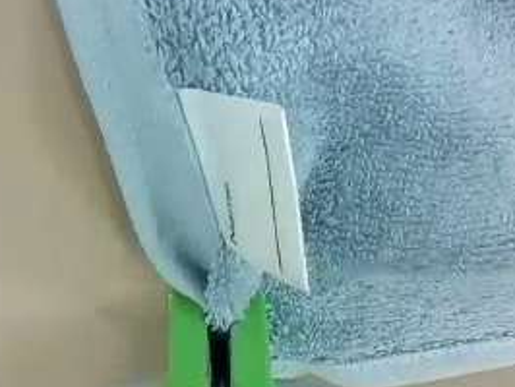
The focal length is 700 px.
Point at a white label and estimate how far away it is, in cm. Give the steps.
Position in the image: (246, 190)
Endpoints: (229, 95), (285, 283)
Apparent span = √((285 - 229)² + (283 - 95)²) = 196 px
True span ≈ 3.9 cm
Distance from the camera = focal length × true span / apparent span = 700 × 3.9 / 196 = 13.9 cm
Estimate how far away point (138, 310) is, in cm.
15.9
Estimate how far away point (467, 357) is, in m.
0.162
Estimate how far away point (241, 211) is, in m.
0.137
